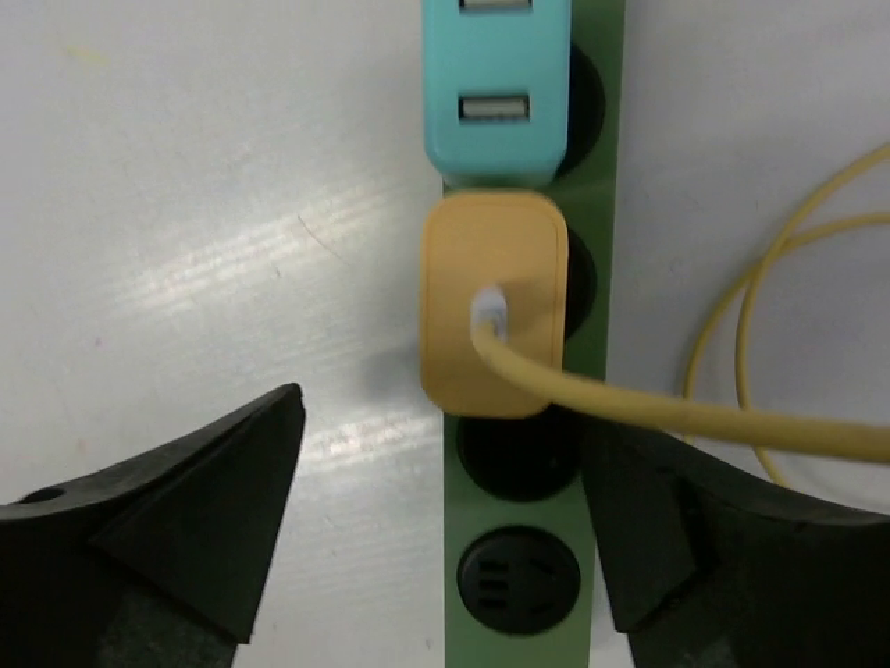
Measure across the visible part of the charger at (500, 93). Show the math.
Real size: about 2.5 cm
Opposite edges: (424, 93), (568, 93)
Apparent size = 568 - 424 = 144 px
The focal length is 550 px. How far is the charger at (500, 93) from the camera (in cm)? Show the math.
Distance = focal length * real size / apparent size = 550 * 2.5 / 144 = 9.5 cm
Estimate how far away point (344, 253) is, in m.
0.178
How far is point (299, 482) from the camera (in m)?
0.196
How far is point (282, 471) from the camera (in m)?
0.134
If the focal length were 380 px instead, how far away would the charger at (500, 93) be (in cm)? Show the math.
Distance = focal length * real size / apparent size = 380 * 2.5 / 144 = 6.6 cm
